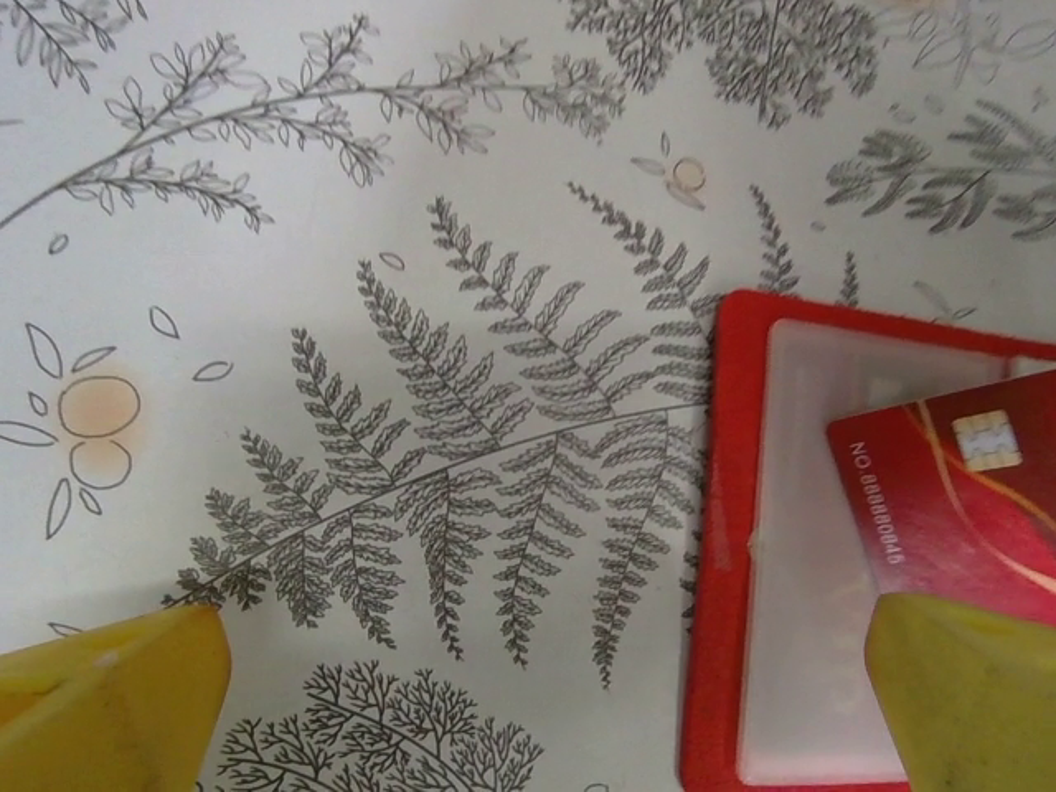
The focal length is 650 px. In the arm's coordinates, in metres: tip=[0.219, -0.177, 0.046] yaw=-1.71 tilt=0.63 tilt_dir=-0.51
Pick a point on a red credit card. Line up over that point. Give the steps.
Red credit card: at (947, 477)
Spot straight below the gripper: (501, 594)
Offset right in the picture ≈ 0.087 m
Offset up in the picture ≈ 0.021 m
Picture right, in the arm's axes = (cos(yaw), sin(yaw)) = (cos(-1.71), sin(-1.71)) = (-0.139, -0.990)
Picture up, in the arm's axes = (-sin(yaw), cos(yaw)) = (0.990, -0.139)
Move = offset right · picture right + offset up · picture up = 0.087 · (-0.139, -0.990) + 0.021 · (0.990, -0.139) = (0.009, -0.089) m
New position = tip + move = (0.219, -0.177) + (0.009, -0.089) = (0.228, -0.266) m
Length of the move = √(0.009² + (-0.089)²) = 0.089 m
Lined up already (within 0.02 m)? 0.089 ≥ 0.02, so no
